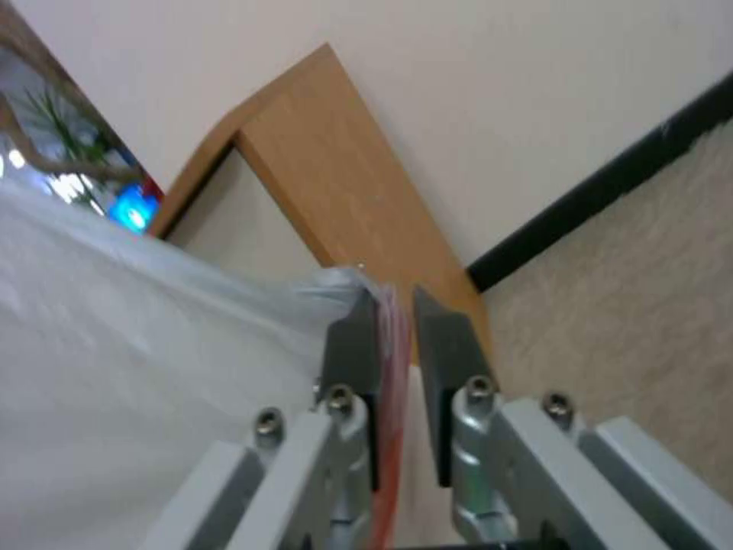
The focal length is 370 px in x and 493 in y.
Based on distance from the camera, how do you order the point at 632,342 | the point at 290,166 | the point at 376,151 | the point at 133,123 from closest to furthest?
the point at 290,166, the point at 632,342, the point at 376,151, the point at 133,123

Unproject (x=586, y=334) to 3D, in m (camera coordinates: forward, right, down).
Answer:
(0.518, 0.310, 0.061)

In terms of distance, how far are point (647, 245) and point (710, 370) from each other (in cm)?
18.7

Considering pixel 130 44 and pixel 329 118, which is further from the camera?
pixel 130 44

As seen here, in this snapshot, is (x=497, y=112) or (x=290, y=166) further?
(x=497, y=112)

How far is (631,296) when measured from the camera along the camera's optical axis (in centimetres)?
50.3

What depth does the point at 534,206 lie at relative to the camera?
26.56 inches

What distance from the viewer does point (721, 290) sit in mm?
425

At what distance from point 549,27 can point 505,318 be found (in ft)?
1.167

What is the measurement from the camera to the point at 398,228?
54.0cm

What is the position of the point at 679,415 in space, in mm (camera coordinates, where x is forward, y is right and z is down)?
(381, 327, 109)

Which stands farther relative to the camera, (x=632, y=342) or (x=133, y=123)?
(x=133, y=123)

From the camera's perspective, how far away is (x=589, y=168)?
63.5cm

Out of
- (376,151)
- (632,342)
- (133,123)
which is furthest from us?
(133,123)

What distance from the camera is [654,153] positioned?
0.602 metres

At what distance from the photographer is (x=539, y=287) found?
63.3cm

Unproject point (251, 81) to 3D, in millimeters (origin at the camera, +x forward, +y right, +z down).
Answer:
(668, -207, -265)

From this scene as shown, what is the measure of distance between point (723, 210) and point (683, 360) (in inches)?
7.61

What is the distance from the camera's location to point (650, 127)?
59.7 centimetres

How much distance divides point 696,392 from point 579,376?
12.0 cm

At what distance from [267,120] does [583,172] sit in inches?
21.71

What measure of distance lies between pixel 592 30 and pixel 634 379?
397 mm

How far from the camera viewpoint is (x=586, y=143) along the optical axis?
0.622 meters
